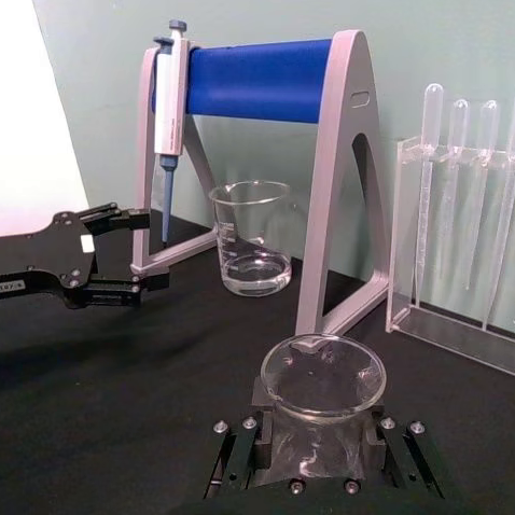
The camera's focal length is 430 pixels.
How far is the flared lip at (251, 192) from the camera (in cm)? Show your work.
Real span ≈ 9.3 cm
Opposite edges: (208, 196), (288, 189)
Apparent span = √((288 − 208)² + (196 − 189)²) = 80 px
Depth = focal length × real span / apparent span = 430 × 9.3 / 80 = 50.0 cm
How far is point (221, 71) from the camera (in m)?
0.42
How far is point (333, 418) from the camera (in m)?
0.14
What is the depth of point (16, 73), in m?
0.85
